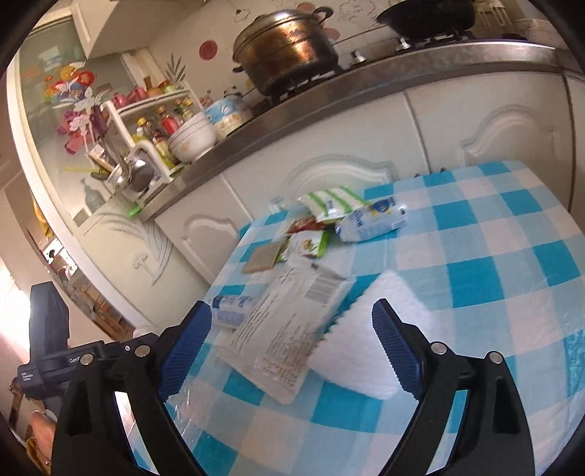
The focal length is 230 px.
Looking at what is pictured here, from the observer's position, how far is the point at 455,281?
0.581 ft

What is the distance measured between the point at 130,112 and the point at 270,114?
21.23 inches

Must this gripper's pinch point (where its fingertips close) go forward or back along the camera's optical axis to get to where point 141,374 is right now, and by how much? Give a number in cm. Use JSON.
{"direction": "back", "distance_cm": 7.6}

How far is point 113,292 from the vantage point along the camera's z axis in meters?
0.56

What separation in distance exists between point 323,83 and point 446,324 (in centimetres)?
35.1

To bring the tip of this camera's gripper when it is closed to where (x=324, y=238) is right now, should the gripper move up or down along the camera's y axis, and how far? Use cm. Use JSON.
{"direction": "up", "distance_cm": 4.2}

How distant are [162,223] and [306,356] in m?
0.72

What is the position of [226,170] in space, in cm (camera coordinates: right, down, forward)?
(-15.3, -16.1, 47.6)

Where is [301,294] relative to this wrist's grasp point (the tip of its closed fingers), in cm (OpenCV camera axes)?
(0.6, 1.5, 8.7)

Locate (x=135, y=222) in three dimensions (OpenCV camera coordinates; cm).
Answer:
(-59.8, -7.5, 69.7)

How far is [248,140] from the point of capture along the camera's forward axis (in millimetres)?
385

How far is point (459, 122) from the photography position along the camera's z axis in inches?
10.26

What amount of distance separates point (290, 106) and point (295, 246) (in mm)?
228

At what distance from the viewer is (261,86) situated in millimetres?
486

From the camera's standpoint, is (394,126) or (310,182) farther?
(310,182)

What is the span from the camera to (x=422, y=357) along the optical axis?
6.4 cm

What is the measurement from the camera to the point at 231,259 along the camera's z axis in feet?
1.47

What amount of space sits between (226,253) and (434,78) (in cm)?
68.7

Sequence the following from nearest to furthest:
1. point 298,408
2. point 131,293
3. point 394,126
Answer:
1. point 298,408
2. point 394,126
3. point 131,293

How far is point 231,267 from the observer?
1.374ft

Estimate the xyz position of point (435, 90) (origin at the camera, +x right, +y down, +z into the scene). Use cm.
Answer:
(22.6, -24.2, 24.4)

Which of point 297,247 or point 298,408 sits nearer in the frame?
point 298,408

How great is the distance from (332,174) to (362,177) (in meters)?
0.06

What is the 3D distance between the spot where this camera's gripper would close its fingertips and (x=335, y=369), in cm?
6.4

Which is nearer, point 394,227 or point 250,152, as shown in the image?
point 394,227

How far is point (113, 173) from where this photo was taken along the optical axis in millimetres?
484

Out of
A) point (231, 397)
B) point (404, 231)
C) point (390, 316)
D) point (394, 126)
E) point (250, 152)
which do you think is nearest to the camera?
point (390, 316)
